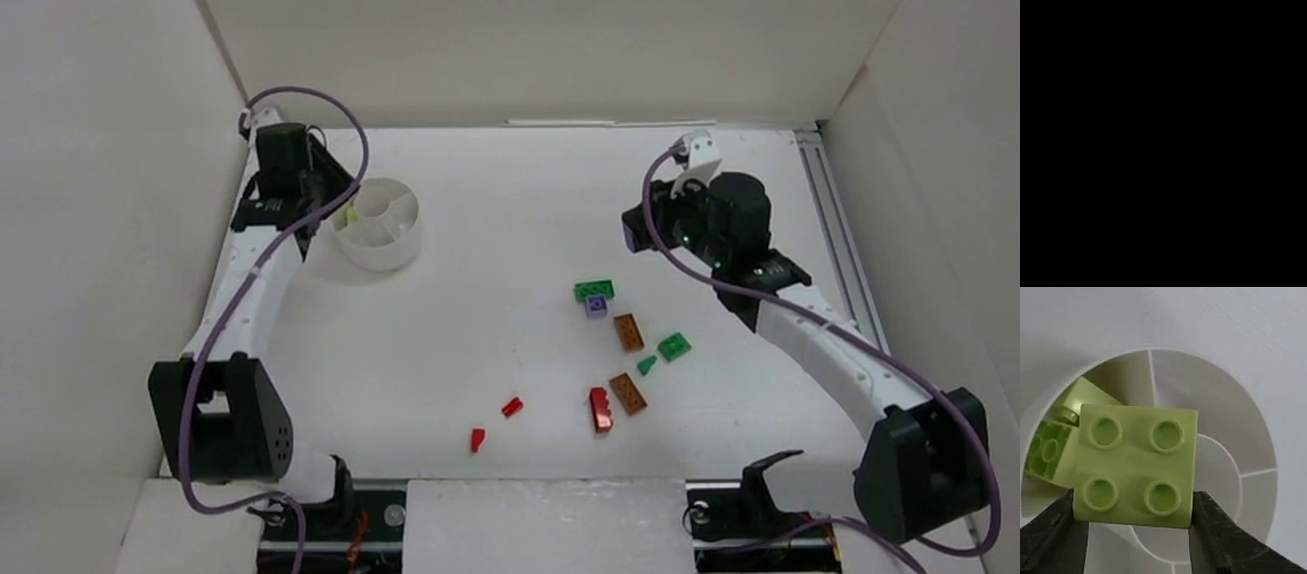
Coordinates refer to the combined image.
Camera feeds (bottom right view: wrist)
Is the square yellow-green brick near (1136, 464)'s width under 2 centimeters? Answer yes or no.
No.
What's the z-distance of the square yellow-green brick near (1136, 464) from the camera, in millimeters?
Somewhere near 128 millimeters.
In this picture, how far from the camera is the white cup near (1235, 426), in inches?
The white cup near (1235, 426) sits about 10.2 inches away.
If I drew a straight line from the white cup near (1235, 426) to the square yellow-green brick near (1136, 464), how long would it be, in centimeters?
approx 14.3 centimeters
